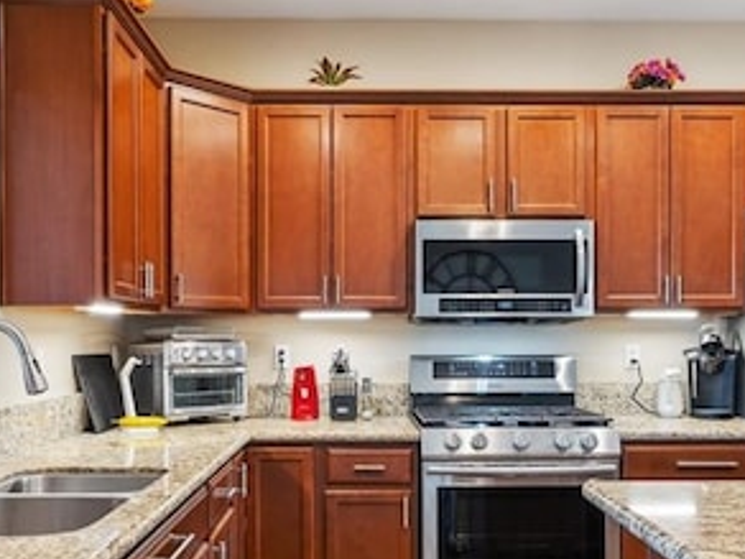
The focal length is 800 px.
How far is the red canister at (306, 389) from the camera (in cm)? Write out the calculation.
Edge pixels: (304, 364), (304, 422)
True size: about 26.9 cm
Size in the image = 422 - 364 = 58 px
Distance = focal length * true size / size in the image = 800 * 26.9 / 58 = 371.0 cm
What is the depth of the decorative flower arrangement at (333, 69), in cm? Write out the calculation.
Edge pixels: (313, 65), (359, 79)
True size: about 21.9 cm
Size in the image = sqrt((359 - 313)^2 + (79 - 65)^2) = 48 px
Distance = focal length * true size / size in the image = 800 * 21.9 / 48 = 365.0 cm
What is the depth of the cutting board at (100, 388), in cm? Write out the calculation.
Edge pixels: (91, 353), (107, 431)
True size: about 31.8 cm
Size in the image = sqrt((107 - 91)^2 + (431 - 353)^2) = 80 px
Distance = focal length * true size / size in the image = 800 * 31.8 / 80 = 318.0 cm
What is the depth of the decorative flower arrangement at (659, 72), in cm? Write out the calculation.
Edge pixels: (626, 74), (685, 74)
True size: about 26.8 cm
Size in the image = 685 - 626 = 59 px
Distance = focal length * true size / size in the image = 800 * 26.8 / 59 = 363.4 cm
